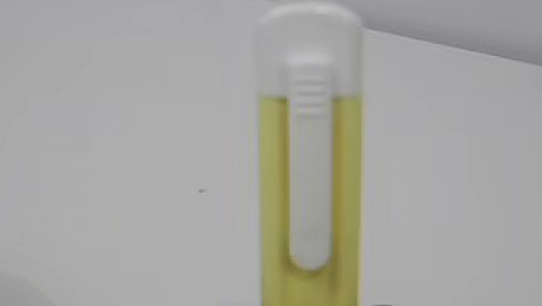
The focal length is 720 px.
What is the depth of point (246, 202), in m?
0.45
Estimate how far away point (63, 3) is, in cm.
77.5
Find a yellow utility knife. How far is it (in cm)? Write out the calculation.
Location: (307, 43)
Endpoints: (262, 280), (357, 280)
Span in pixels = 357 - 262 = 95 px
Physical span ≈ 1.4 cm
Distance from the camera = focal length · physical span / span in pixels = 720 · 1.4 / 95 = 10.6 cm
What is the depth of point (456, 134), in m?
0.58
